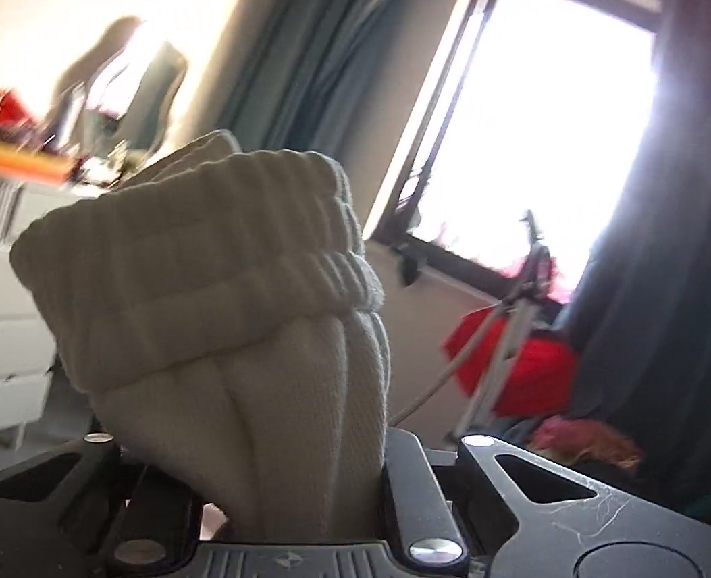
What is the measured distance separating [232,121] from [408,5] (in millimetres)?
872

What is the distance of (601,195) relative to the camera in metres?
1.70

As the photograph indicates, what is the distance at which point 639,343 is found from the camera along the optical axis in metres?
1.51

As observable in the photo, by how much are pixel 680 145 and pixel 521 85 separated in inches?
26.29

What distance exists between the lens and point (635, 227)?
1.52 metres

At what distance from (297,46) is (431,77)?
541 mm

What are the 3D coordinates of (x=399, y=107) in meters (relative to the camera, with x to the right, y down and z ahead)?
(0.181, -0.695, 1.856)

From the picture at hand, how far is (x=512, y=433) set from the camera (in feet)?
5.01

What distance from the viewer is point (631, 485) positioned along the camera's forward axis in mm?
1098

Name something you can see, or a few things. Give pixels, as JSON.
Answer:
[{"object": "drying rack", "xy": [509, 361]}, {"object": "bright window", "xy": [536, 132]}]

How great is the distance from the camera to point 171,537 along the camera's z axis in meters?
0.06

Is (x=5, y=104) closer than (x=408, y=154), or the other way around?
(x=5, y=104)

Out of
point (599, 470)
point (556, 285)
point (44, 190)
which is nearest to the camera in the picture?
point (44, 190)

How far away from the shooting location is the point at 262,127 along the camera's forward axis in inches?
74.31

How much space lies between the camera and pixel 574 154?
173.6 cm

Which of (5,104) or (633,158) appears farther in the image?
(633,158)

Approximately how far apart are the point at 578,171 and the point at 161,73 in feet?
5.06

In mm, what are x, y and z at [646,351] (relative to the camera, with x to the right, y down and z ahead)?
(993, 209, 1500)
